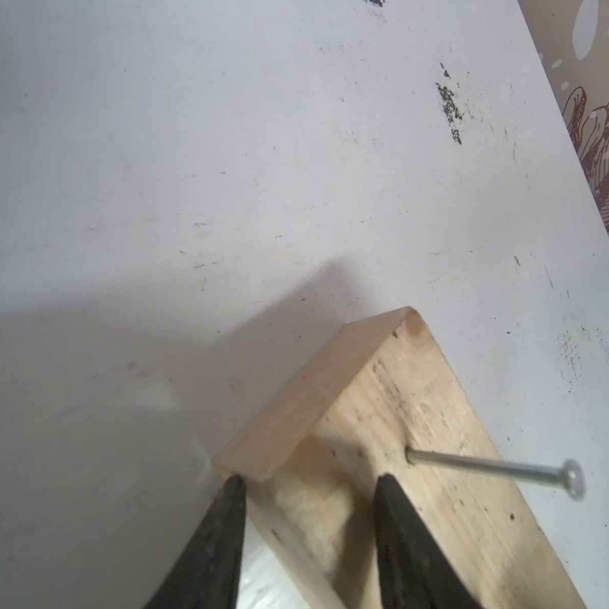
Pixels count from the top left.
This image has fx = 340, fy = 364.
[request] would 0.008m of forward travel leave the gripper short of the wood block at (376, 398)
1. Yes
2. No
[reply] 1. Yes
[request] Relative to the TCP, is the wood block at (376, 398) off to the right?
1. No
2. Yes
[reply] 2. Yes
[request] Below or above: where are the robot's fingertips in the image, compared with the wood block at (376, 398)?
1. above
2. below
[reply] 2. below
